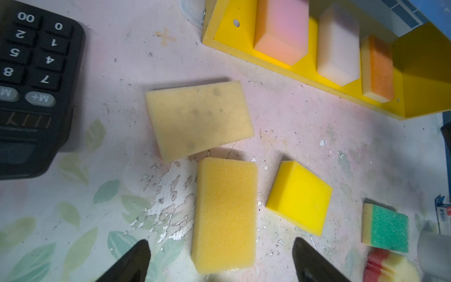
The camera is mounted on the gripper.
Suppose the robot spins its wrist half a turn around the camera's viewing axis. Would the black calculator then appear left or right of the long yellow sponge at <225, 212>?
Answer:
Right.
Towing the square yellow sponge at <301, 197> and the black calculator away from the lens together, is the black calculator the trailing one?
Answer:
Yes.
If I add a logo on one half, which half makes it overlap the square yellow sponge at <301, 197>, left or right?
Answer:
Right.
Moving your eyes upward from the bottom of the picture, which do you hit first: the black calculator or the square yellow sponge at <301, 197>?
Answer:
The square yellow sponge.
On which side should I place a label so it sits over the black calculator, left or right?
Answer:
Left.
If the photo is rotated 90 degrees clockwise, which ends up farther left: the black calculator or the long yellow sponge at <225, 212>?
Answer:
The long yellow sponge.
